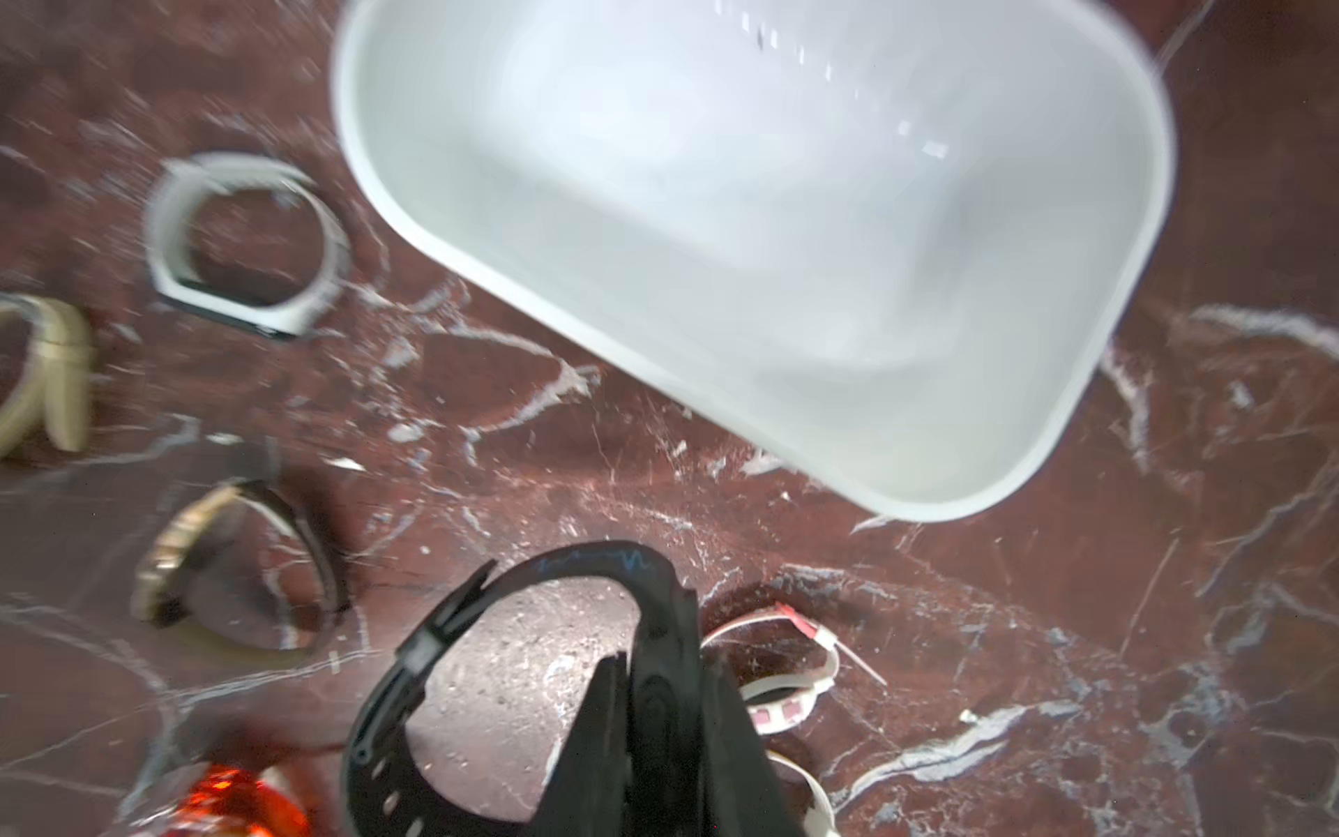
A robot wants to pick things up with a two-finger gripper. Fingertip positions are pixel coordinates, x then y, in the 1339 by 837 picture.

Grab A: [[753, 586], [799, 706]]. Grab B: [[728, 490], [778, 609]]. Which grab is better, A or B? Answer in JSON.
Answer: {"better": "A", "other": "finger_hits_object"}

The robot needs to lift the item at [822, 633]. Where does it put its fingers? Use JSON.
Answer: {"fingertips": [[702, 688], [862, 613]]}

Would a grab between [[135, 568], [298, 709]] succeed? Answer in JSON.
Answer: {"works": false, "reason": "slips"}

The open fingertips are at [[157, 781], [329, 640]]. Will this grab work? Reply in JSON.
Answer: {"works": false, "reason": "finger_hits_object"}

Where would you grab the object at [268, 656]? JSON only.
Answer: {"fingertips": [[178, 644], [361, 505]]}

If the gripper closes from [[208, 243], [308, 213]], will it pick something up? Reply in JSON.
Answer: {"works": false, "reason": "misses"}

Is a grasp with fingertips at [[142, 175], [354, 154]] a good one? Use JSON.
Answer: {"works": false, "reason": "slips"}

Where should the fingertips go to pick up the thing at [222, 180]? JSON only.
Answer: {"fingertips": [[232, 356], [303, 146]]}

